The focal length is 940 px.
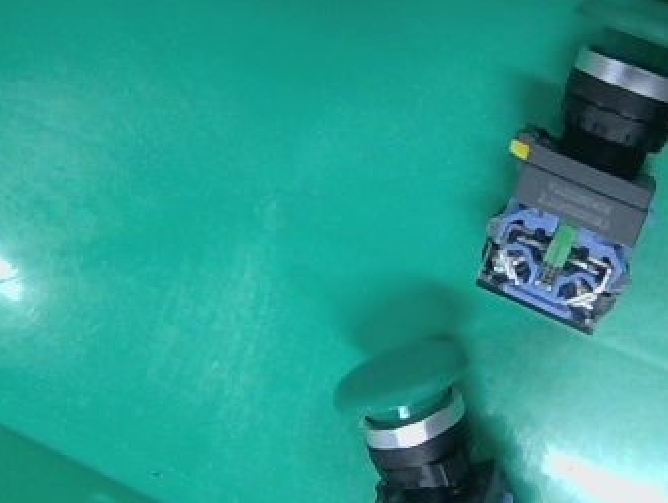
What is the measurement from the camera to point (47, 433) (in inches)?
12.63

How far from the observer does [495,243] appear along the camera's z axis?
0.236 meters

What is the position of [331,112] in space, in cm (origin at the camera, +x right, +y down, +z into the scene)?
(-0.1, -4.1, 27.2)

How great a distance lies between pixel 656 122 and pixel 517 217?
0.133 ft

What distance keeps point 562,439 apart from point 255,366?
9.5 cm

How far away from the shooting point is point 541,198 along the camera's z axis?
0.229 metres

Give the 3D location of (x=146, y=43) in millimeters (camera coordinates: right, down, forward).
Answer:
(-57, -63, 286)

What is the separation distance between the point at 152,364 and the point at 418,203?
10.2cm

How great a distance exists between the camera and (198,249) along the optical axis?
293 millimetres

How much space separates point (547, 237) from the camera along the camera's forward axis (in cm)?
23.2

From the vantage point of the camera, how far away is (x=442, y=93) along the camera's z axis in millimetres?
261

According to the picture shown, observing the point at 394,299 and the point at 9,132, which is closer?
the point at 394,299

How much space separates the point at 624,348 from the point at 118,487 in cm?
16.8

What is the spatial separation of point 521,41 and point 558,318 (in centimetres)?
7.6

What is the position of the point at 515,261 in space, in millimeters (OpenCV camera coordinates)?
(46, 3, 237)

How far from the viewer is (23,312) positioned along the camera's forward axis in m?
0.317

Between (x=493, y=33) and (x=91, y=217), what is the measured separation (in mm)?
139

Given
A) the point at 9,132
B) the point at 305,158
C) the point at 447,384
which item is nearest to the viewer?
the point at 447,384

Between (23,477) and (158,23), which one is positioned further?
(23,477)

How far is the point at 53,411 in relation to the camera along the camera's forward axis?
319mm

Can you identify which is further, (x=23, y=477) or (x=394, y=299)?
(x=23, y=477)

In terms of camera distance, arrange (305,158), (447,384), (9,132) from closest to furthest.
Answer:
(447,384) → (305,158) → (9,132)

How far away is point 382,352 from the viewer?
27.9cm
